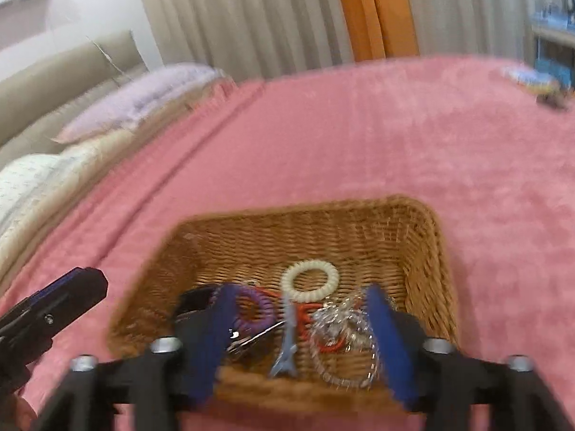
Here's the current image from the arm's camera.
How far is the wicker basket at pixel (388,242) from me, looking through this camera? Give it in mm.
272 millimetres

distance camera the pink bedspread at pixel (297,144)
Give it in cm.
57.7 centimetres

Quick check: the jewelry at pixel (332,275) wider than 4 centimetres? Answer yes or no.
Yes

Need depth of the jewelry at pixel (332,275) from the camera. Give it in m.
0.265 metres

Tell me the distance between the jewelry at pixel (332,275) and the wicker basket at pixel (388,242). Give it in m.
0.062 metres

